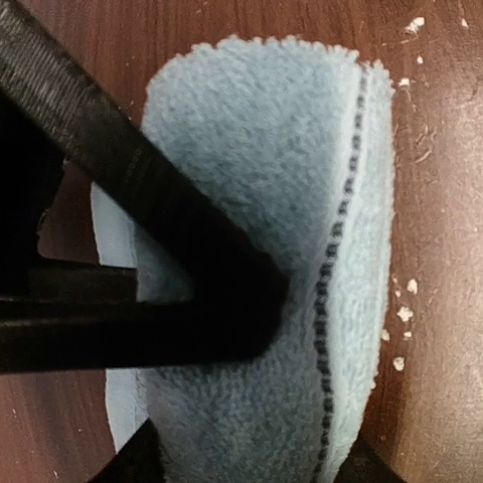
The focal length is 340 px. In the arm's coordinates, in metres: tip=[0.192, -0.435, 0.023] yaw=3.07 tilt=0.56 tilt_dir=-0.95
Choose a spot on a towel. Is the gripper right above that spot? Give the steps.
Towel: at (288, 413)
Going straight down, the gripper lands at: (261, 411)
Offset right in the picture: about 0.019 m
Offset up in the picture: about 0.020 m
Picture right, in the arm's axes = (cos(yaw), sin(yaw)) = (cos(3.07), sin(3.07)) = (-0.997, 0.072)
Picture up, in the arm's axes = (-sin(yaw), cos(yaw)) = (-0.072, -0.997)
Move = offset right * picture right + offset up * picture up = 0.019 * (-0.997, 0.072) + 0.020 * (-0.072, -0.997) = (-0.020, -0.019) m
Target = tip + move = (0.192, -0.435) + (-0.020, -0.019) = (0.172, -0.454) m
Distance to move = sqrt((-0.020)^2 + (-0.019)^2) = 0.028 m
Lined up (within 0.02 m)? 0.028 >= 0.02, so no
